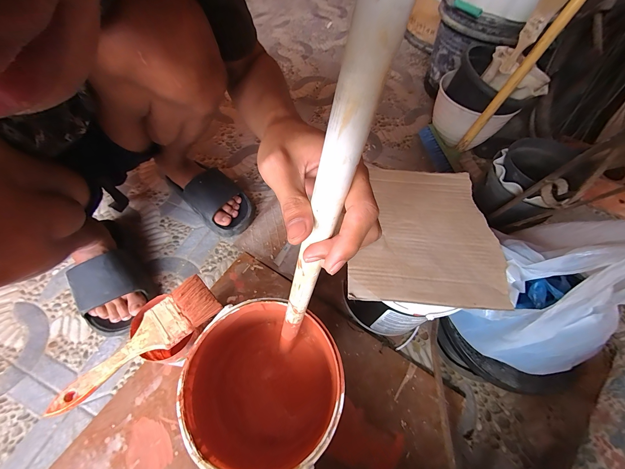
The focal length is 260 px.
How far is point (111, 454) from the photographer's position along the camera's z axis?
392mm

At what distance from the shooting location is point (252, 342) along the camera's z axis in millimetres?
416

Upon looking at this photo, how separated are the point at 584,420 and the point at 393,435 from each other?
0.341m

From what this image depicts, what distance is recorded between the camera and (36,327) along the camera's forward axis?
0.488 meters

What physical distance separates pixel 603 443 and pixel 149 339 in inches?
21.75

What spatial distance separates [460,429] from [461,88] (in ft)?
2.332

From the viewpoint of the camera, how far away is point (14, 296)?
0.516 meters

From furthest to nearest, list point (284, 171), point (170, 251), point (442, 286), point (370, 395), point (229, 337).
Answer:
point (170, 251) > point (370, 395) > point (229, 337) > point (442, 286) > point (284, 171)

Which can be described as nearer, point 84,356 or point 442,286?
point 442,286

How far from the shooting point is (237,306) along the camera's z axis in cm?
33.5

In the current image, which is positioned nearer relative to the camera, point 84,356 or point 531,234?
point 531,234

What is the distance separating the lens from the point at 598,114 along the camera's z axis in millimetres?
658

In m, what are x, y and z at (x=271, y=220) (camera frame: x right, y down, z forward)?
(-0.095, -0.033, 0.616)

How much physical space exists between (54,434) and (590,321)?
0.748 m

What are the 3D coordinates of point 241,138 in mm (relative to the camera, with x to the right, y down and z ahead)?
(-205, -276, 758)

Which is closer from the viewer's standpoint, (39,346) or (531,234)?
(531,234)

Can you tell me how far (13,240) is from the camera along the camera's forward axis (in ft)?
0.619

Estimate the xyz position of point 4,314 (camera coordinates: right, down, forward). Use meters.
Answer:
(-0.585, 0.152, 0.502)

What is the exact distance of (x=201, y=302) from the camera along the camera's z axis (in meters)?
0.348

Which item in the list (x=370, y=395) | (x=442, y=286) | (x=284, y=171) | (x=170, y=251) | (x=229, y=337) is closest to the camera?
(x=284, y=171)

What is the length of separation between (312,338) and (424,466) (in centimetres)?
25.4

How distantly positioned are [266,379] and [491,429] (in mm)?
387

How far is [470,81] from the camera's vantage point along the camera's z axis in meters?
0.614
